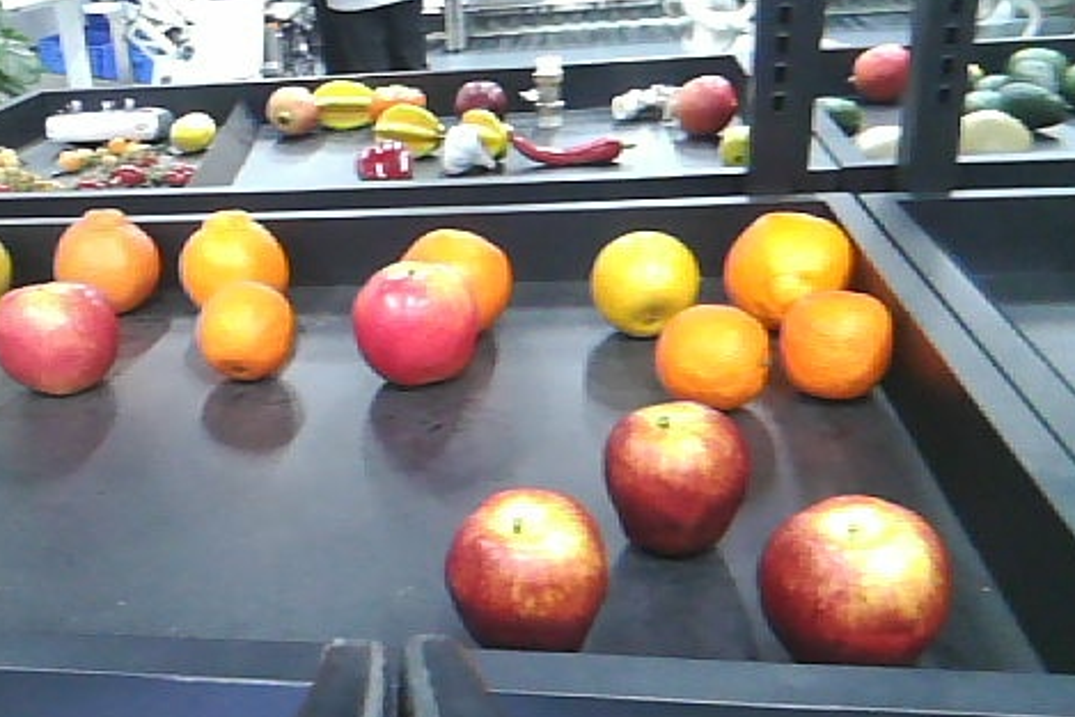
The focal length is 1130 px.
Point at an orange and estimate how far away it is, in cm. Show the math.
Position in the image: (835, 340)
Endpoints: (835, 292), (835, 399)
Apparent size = 399 - 292 = 107 px
Actual size ≈ 7.3 cm
Depth = focal length × actual size / apparent size = 1130 × 7.3 / 107 = 77.1 cm
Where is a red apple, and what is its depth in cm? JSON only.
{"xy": [856, 569], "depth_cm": 47.2}
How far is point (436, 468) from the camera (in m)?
0.735
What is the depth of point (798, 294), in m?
0.860
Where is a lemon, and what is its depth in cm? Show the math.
Position in the image: (647, 271)
Endpoints: (602, 315), (684, 244)
Apparent size = √((684 - 602)² + (315 - 244)²) = 108 px
Actual size ≈ 8.2 cm
Depth = focal length × actual size / apparent size = 1130 × 8.2 / 108 = 85.8 cm
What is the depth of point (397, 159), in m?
1.329
